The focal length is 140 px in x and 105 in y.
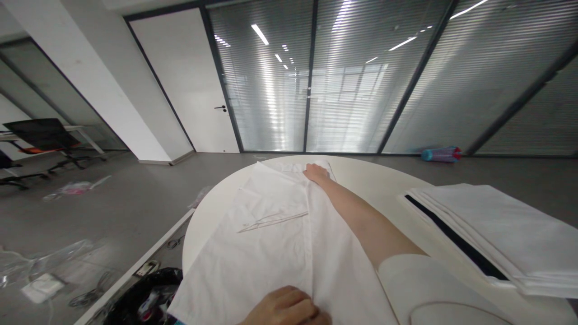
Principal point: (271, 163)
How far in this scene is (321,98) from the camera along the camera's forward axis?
572.0 cm

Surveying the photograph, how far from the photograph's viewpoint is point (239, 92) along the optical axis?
2.335 m

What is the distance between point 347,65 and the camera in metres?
5.574

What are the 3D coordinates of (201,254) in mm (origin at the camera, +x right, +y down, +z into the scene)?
(-161, 278, 327)

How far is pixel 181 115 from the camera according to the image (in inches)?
89.53

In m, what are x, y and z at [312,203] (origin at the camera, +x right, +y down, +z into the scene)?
(0.119, 0.161, 0.426)

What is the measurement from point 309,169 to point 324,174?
5.9 centimetres

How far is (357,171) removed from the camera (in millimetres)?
587

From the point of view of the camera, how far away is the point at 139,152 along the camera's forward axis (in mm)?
2494

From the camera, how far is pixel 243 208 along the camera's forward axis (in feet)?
1.456

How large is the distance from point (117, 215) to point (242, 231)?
1.765m

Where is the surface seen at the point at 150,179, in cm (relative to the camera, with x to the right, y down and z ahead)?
(-175.7, 31.7, 205.7)

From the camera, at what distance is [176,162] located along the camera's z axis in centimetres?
243.5

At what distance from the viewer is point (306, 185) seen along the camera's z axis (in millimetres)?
509
